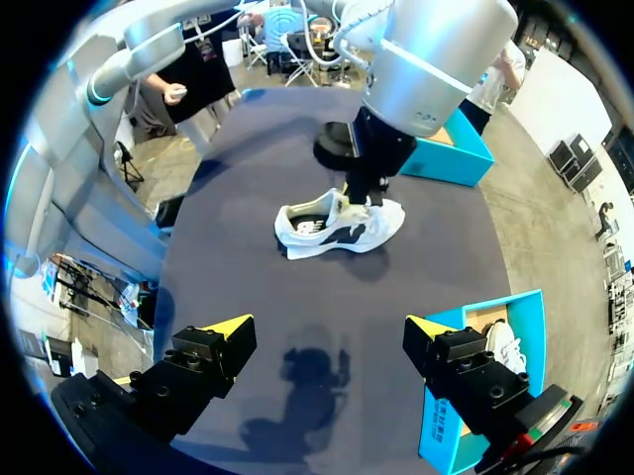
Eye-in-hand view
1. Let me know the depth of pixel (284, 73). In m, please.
2.514 metres
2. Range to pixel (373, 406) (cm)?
32.7 centimetres
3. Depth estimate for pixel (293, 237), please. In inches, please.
15.1 inches
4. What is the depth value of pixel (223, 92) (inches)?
28.4 inches
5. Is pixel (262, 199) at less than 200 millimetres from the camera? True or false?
false
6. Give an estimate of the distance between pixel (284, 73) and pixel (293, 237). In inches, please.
140.1 inches
